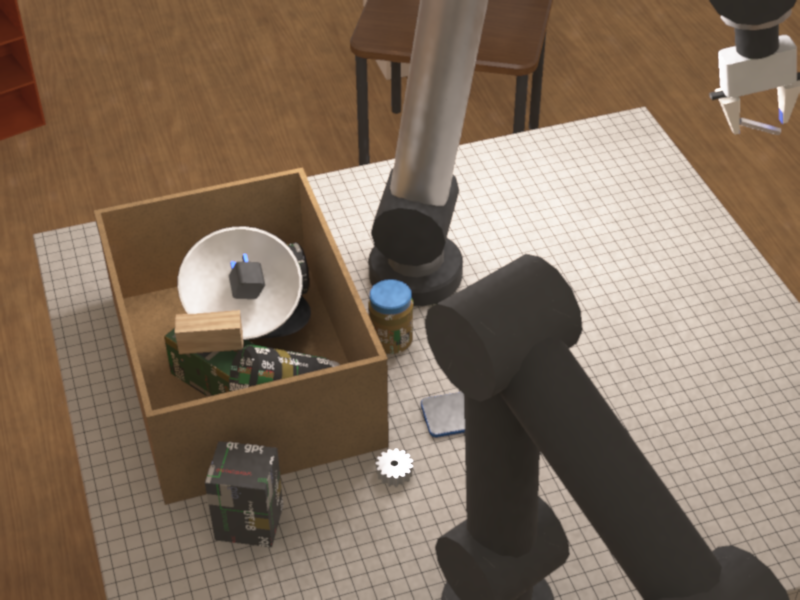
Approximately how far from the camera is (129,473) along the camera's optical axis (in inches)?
68.77

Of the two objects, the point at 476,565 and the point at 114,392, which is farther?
the point at 114,392

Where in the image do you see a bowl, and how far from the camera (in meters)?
[214,283], 1.844 meters

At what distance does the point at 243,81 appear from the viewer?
3.804 meters

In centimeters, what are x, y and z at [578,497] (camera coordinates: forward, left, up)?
(123.7, -16.4, -18.2)

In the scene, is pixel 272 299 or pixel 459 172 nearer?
pixel 272 299

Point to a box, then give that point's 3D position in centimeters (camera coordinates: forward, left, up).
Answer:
[244,494], at (159.3, 18.4, -23.1)

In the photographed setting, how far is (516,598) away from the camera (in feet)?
4.833

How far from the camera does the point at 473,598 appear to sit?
147.5 cm

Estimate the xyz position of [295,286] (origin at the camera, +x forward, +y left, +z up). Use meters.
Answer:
(1.825, 0.142, 0.018)

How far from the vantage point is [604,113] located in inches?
145.06

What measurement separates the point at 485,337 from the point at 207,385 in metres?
0.704

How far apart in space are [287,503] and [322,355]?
260 mm

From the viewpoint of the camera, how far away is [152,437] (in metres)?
1.618

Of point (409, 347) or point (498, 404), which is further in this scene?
point (409, 347)

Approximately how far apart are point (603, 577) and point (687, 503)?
0.163 metres

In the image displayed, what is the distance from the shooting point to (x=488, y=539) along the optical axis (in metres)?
1.426

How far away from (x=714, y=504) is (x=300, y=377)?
55.0cm

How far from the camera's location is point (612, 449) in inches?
48.11
